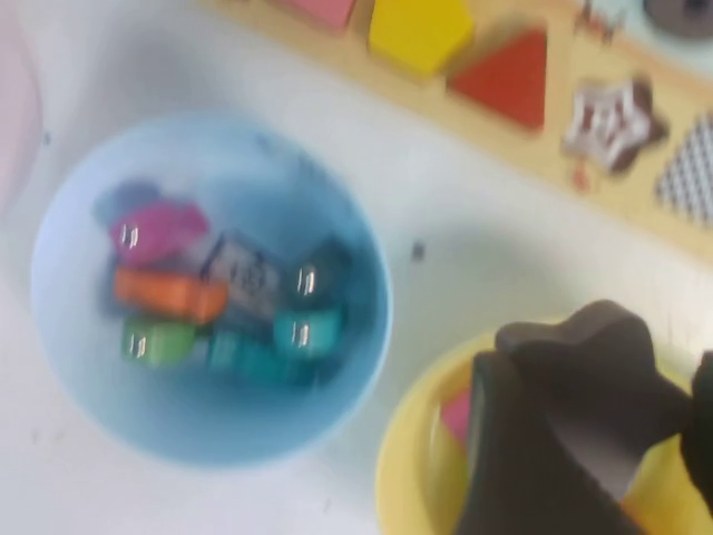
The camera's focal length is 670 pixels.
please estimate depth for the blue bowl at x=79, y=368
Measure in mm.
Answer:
~232 millimetres.
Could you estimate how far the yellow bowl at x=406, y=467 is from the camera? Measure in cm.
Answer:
~24.1 centimetres.
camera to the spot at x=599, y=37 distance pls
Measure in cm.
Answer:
~22.3 centimetres.
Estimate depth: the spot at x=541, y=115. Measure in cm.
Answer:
~22.7 centimetres.
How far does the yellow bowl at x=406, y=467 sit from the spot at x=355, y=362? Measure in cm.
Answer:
~4.2 centimetres.
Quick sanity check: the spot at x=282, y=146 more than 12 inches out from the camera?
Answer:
No.
